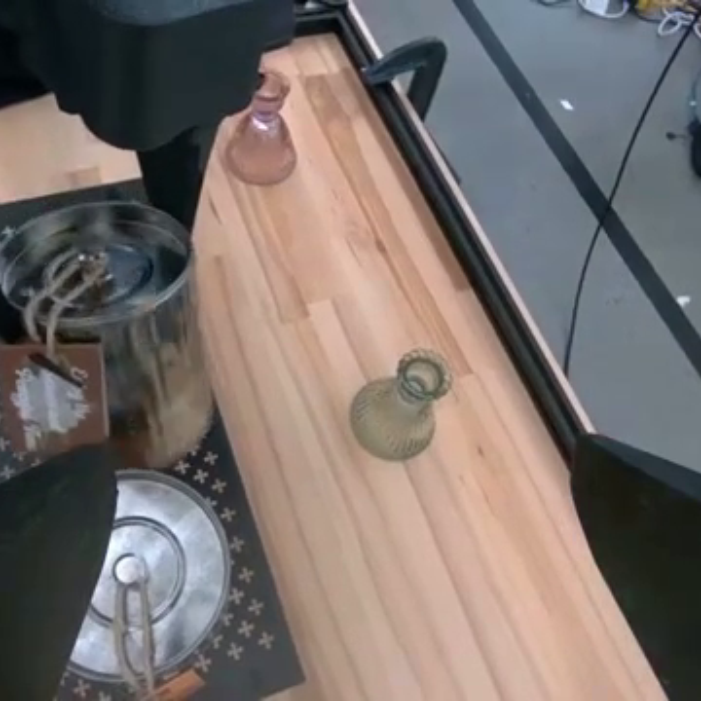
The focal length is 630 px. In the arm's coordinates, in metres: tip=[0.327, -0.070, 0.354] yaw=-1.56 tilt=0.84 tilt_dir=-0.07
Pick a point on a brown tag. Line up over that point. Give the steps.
Brown tag: pixel (55, 417)
Going straight down, the gripper lands at: (265, 605)
Error right in the image ≈ -0.084 m
Error up in the image ≈ 0.051 m
Image right, in the arm's axes = (cos(yaw), sin(yaw)) = (cos(-1.56), sin(-1.56)) = (0.011, -1.000)
Image up, in the arm's axes = (-sin(yaw), cos(yaw)) = (1.000, 0.011)
Move = error right × image right + error up × image up = -0.084 × (0.011, -1.000) + 0.051 × (1.000, 0.011) = (0.050, 0.085) m
New position = tip + move = (0.327, -0.070) + (0.050, 0.085) = (0.377, 0.015) m
Length of the move = √(0.050² + 0.085²) = 0.099 m
Lined up already (within 0.02 m)? 0.099 ≥ 0.02, so no
